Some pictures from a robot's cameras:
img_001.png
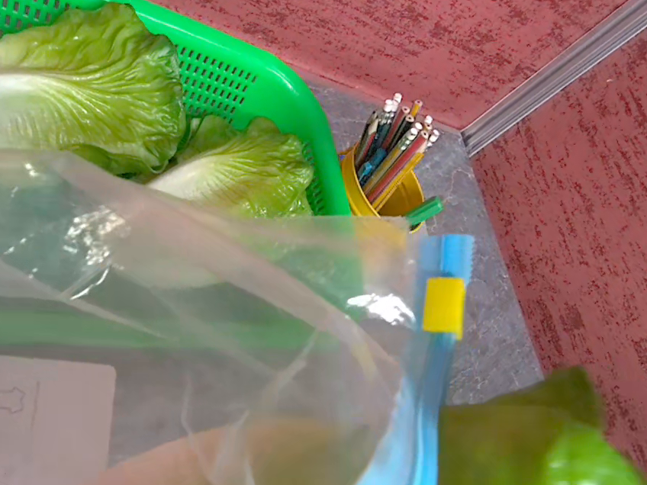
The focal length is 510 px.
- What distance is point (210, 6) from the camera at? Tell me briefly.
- Maybe 60.5 cm.
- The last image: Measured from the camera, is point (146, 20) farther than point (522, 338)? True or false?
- False
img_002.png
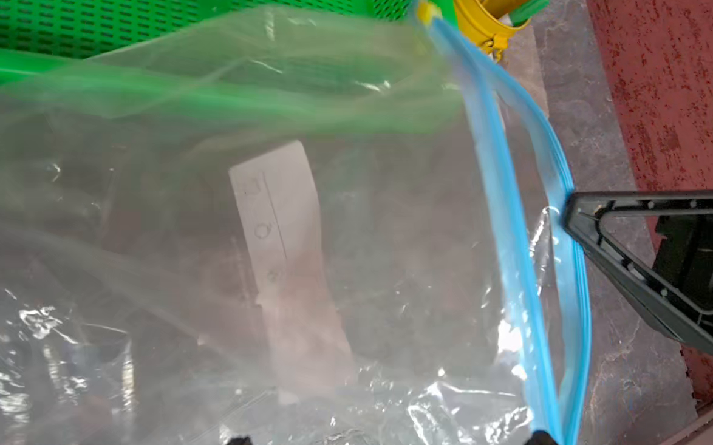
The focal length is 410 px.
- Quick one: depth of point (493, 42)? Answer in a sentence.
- Its depth is about 38.1 cm.
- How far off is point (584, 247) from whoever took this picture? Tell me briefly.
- Looks like 16.7 cm.
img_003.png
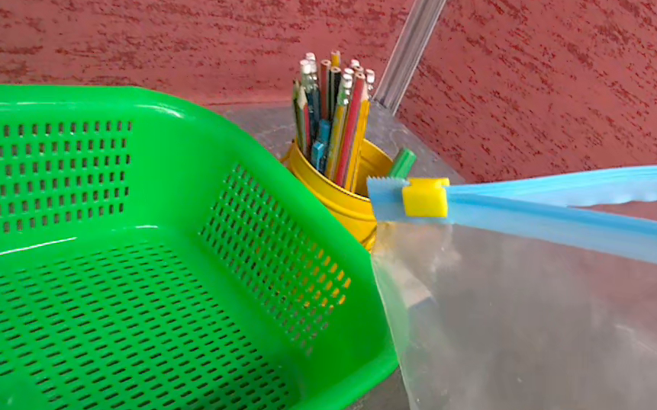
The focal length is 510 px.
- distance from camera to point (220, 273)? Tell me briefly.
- 43.0 cm or so.
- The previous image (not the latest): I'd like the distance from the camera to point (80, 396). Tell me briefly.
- About 26.8 cm from the camera.
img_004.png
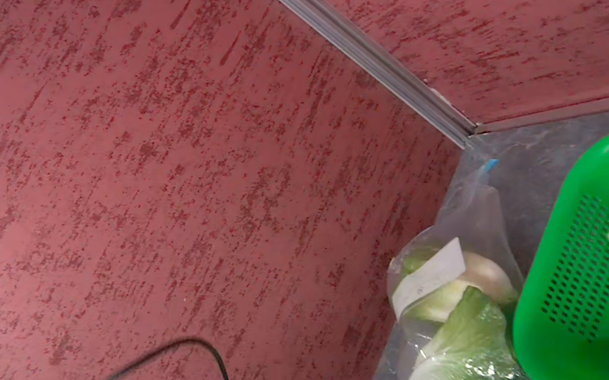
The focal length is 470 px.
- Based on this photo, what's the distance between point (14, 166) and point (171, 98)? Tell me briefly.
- About 22.8 cm apart.
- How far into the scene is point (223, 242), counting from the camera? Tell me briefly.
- 71.6 cm, roughly.
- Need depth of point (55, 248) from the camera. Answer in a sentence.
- Its depth is about 61.7 cm.
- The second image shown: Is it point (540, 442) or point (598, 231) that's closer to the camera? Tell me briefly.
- point (540, 442)
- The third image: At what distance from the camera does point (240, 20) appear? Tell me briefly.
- Estimated at 62.9 cm.
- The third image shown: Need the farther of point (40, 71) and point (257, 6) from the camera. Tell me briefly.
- Probably point (257, 6).
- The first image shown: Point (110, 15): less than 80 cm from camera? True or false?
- True
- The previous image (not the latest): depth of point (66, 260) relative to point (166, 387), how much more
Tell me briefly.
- 5.4 cm more distance.
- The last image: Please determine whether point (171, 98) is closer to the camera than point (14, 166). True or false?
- False
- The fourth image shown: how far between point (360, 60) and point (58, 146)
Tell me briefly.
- Estimated: 50.0 cm.
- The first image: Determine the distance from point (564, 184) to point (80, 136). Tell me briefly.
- Just about 74.3 cm.
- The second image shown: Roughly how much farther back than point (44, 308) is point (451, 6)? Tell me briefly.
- Something like 8.9 cm.
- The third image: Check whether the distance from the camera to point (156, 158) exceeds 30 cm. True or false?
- True
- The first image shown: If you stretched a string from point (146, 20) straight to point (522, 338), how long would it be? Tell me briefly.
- approx 63.1 cm
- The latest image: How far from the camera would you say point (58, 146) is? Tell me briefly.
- Approximately 62.3 cm.
